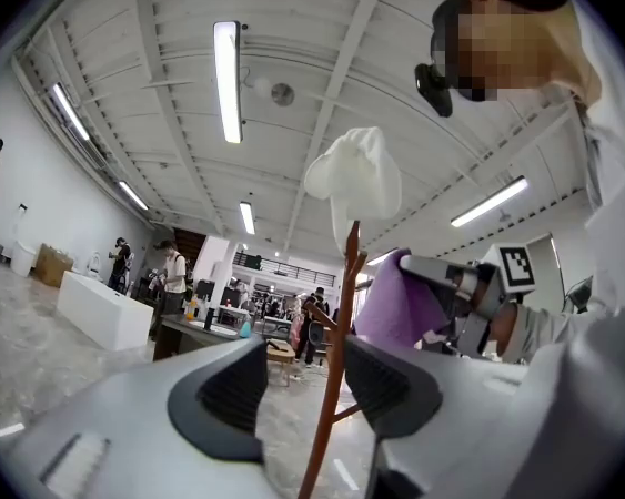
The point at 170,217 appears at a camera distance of 377 centimeters.
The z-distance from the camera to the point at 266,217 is 346 centimeters.
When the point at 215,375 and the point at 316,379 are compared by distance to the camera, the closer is the point at 215,375.
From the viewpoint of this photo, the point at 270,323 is 374 centimeters away.
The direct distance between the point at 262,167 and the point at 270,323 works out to 334 centimeters.
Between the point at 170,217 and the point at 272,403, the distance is 497 centimeters.
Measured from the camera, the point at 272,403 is 136 centimeters away.
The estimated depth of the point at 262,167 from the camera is 223 centimeters.
